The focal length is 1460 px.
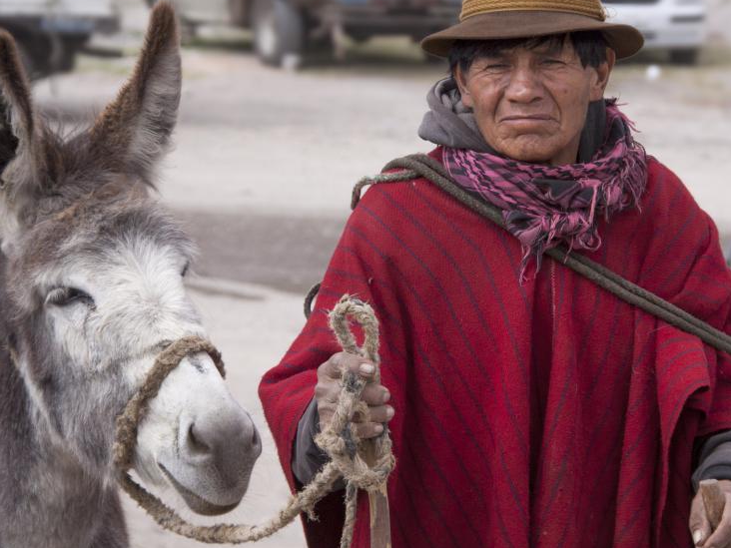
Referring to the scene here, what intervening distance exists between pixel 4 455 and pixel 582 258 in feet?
4.24

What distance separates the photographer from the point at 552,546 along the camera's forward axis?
104 inches

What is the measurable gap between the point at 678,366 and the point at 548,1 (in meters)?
0.70

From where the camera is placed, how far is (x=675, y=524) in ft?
8.84

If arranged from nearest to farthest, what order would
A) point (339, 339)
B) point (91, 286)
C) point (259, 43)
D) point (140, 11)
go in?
point (339, 339)
point (91, 286)
point (259, 43)
point (140, 11)

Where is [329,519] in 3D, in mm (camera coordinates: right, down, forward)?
(-70, 472, 2822)

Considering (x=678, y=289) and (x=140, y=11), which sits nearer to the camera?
(x=678, y=289)

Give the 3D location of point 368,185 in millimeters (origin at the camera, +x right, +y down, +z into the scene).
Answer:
(7, -170, 2800)

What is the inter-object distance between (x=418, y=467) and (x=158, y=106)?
1.04 metres

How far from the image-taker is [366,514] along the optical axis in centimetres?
271

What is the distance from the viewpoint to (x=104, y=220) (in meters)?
2.97

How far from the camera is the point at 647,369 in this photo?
2679 millimetres

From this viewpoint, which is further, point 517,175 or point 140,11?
point 140,11

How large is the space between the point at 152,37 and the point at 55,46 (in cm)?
1132

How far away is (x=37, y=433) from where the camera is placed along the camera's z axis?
3056 mm

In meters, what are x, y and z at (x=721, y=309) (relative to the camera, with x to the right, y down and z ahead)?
(0.66, 0.07, 2.73)

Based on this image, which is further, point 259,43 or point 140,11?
point 140,11

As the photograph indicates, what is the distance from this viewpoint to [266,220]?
1098 cm

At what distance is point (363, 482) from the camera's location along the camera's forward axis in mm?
2460

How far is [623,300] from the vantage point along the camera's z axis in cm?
268

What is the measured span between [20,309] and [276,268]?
21.4ft

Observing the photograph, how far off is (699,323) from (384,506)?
672 mm

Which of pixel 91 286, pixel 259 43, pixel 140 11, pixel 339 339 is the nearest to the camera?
pixel 339 339
